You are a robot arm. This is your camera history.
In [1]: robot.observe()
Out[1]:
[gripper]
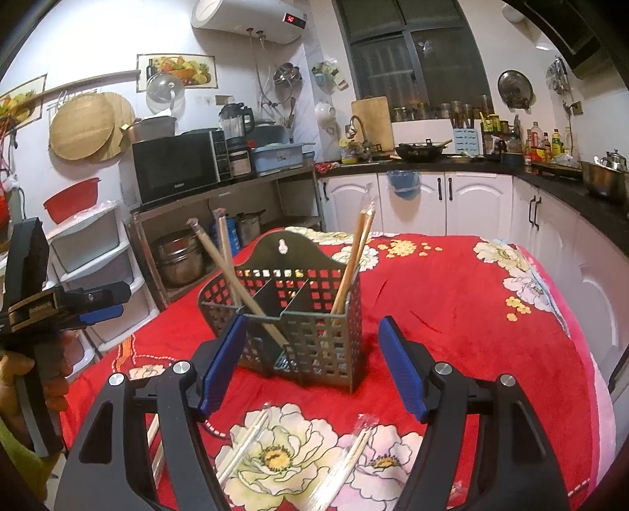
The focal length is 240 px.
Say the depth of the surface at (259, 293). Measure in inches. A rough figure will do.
about 11 inches

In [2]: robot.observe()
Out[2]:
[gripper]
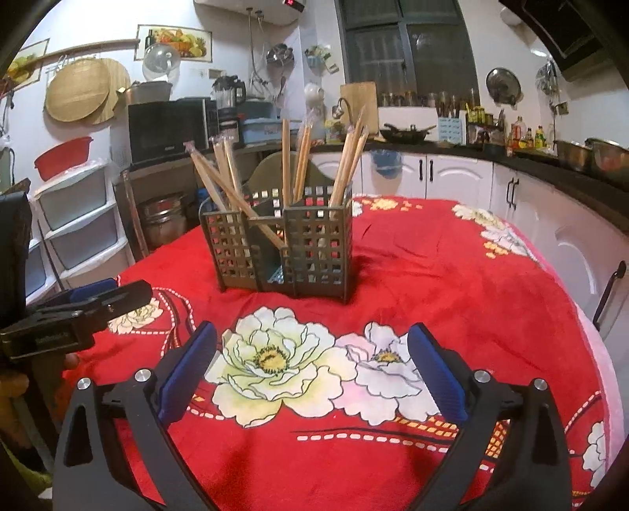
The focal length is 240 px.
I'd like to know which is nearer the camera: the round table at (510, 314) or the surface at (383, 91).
the round table at (510, 314)

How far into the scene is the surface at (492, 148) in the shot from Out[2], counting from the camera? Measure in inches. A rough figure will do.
about 44 inches

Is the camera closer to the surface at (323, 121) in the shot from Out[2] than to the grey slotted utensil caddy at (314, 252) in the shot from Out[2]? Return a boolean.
false

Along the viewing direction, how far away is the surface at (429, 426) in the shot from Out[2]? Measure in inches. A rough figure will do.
about 5 inches

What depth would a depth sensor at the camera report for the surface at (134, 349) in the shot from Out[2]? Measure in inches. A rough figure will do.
about 8 inches

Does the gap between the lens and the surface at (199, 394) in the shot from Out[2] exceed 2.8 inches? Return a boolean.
true

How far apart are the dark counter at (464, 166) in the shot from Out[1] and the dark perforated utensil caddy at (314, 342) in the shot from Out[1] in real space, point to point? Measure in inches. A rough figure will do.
about 51 inches

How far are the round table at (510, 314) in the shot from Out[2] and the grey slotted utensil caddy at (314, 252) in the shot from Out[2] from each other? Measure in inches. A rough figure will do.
about 9 inches

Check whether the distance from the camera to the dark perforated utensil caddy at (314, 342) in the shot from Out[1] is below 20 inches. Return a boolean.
true

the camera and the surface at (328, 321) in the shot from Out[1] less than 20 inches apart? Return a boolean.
true

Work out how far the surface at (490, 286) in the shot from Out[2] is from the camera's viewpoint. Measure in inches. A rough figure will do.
about 9 inches

